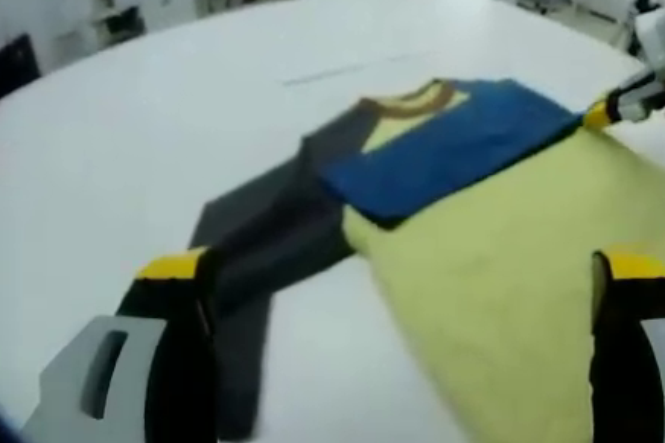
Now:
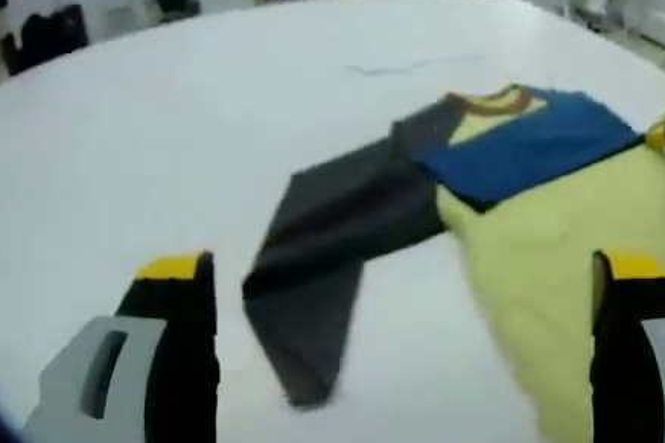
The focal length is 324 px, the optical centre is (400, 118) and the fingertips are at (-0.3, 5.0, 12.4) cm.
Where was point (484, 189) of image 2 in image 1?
[393, 202]
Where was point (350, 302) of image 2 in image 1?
[261, 339]
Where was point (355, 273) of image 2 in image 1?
[263, 308]
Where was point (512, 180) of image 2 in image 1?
[427, 188]
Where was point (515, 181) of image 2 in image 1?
[430, 189]
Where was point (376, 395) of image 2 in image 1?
[297, 429]
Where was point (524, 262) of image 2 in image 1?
[443, 279]
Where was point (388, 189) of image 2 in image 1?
[296, 212]
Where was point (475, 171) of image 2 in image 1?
[385, 182]
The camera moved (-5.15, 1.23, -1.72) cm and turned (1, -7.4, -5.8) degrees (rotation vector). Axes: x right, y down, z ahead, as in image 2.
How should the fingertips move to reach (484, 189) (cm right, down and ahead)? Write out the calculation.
Match in image 1: (393, 202)
Lens distortion: small
Without the rotation = (393, 202) rotated by (-1, 7.4, 5.8) degrees = (426, 209)
Parallax in x = 426 - 484 = -58 px
Pixels from centre = 426 - 400 = 26 px
Depth = (focal length * move right - pixels from centre * move ahead) / parallax = (324 * (-5.15) - 26 * (-1.72)) / (-58) = (-1668.6 - (-44.72)) / (-58) = -1623.88 / (-58) = 28.0 cm
Right of the camera ~ 7.6 cm
Down from the camera ~ 6.5 cm
From the fingertips = (right, down, depth) - fingertips = (7.6, 6.5, 28.0) - (-0.3, 5.0, 12.4) = (7.9, 1.5, 15.6) cm
Would closing now pinch that exact spot? no
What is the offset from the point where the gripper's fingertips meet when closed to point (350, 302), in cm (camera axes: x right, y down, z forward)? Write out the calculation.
Match in image 1: (261, 339)
Lens distortion: too large to triangulate
Depth ~ 19.3 cm
Right of the camera ~ -3.4 cm
Down from the camera ~ 12.5 cm
From the fingertips = (right, down, depth) - fingertips = (-3.4, 12.5, 19.3) - (-0.3, 5.0, 12.4) = (-3.1, 7.5, 6.9) cm
Would closing now pinch that exact spot? no
